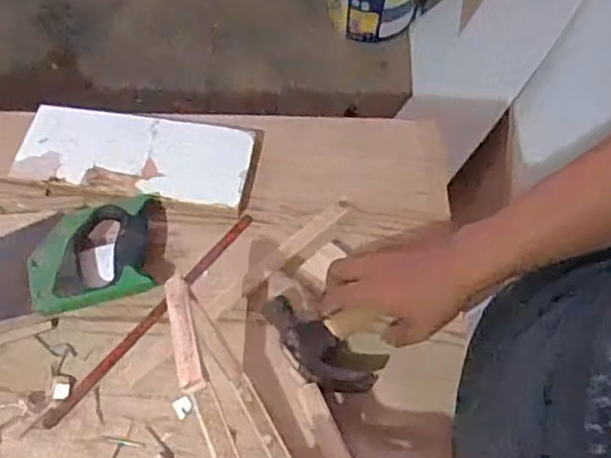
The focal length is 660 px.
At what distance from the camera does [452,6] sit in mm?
1979

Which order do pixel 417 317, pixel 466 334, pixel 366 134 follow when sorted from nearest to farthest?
pixel 417 317, pixel 466 334, pixel 366 134

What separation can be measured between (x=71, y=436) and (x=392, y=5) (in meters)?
1.66

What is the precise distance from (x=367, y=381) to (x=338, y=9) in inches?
58.92

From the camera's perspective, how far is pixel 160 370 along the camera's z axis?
66.4 cm

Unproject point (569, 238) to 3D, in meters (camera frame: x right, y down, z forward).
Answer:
(0.212, 0.008, 0.551)

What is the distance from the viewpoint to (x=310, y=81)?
208.3cm

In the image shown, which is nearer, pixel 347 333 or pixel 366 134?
pixel 347 333

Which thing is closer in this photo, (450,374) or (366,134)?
(450,374)

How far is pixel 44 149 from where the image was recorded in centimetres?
78.6

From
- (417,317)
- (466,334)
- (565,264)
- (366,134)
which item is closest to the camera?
(565,264)

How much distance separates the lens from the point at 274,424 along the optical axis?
0.63 meters

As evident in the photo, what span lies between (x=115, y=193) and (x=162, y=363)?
0.720ft

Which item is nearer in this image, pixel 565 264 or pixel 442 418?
pixel 565 264

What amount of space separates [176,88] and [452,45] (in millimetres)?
868

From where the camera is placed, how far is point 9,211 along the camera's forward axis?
2.514ft

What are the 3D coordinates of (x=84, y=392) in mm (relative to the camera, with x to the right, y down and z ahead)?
(-226, 167, 658)

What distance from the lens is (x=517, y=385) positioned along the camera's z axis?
19.61 inches

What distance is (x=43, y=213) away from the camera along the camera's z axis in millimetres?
765

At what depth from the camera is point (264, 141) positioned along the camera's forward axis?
810 mm

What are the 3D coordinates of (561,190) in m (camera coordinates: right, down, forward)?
(0.204, -0.031, 0.543)

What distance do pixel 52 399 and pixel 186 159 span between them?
0.31 metres

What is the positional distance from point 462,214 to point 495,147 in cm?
20.8
